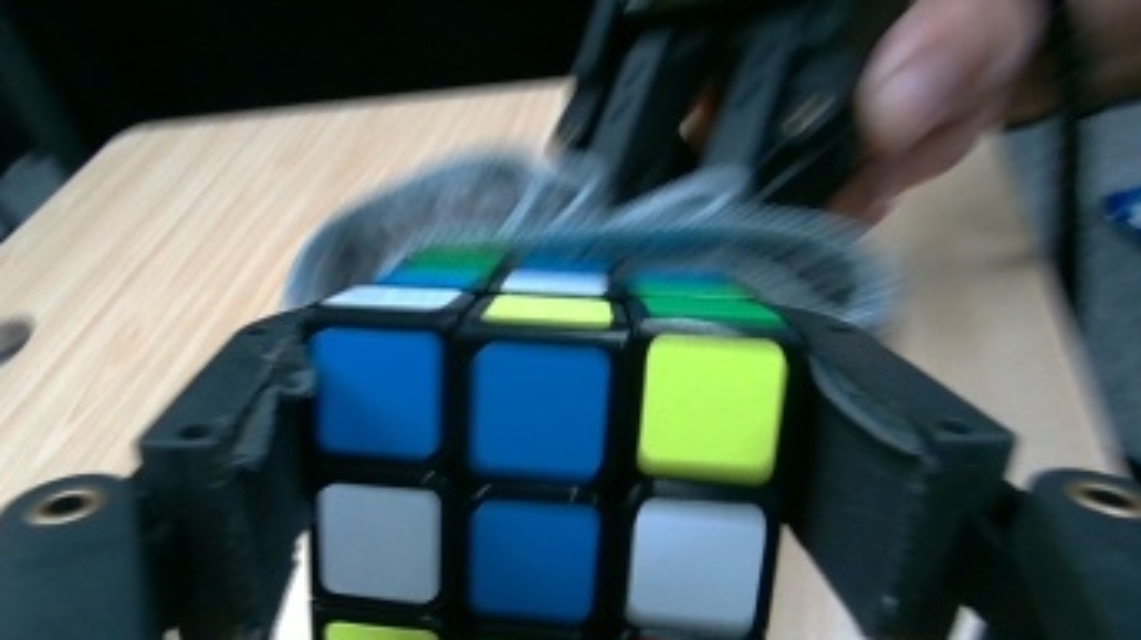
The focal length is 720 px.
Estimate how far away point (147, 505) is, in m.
0.071
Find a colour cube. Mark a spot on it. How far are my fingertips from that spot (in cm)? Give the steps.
Where the fingertips would meet: at (558, 391), depth ≈ 11.2 cm
Colour cube: at (555, 399), depth ≈ 8.2 cm
Forward = object depth − fingertip depth = 8.2 − 11.2 = -3.0 cm
Right of the fingertips ≈ -0.3 cm
Down from the fingertips ≈ 0.0 cm
Total distance = √(forward² + right² + down²) = √((-3.0)² + (-0.3)² + 0.0²) = 3.0 cm
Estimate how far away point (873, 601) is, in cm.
7.4
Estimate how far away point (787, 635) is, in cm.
20.6
